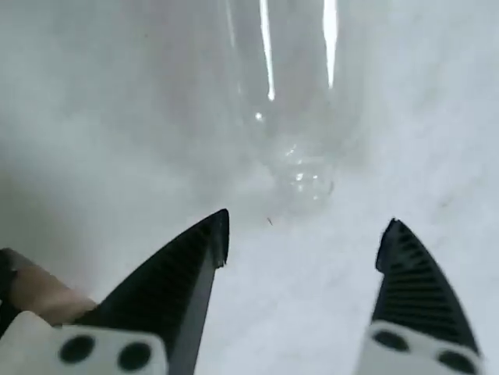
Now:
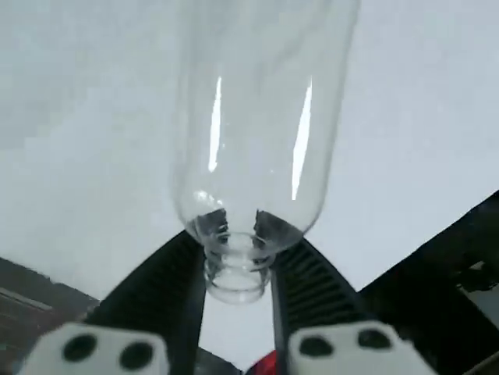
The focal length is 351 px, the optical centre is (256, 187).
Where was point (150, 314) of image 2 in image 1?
on the gripper
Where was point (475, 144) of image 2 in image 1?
out of view
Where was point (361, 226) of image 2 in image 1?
out of view
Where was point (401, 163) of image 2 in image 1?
out of view
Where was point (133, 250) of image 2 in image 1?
out of view
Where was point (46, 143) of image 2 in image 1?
[214, 327]
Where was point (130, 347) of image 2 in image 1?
on the gripper
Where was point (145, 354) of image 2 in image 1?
on the gripper
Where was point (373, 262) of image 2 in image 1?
out of view
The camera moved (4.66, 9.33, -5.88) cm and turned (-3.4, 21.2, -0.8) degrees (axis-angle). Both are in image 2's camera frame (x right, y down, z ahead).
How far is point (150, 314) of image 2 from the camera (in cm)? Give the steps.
In image 1: it moves with the camera, so can't triangulate
Depth by eye: about 8.8 cm
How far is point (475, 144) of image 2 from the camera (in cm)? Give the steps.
In image 1: out of view, so can't triangulate
Depth by eye: about 38.5 cm
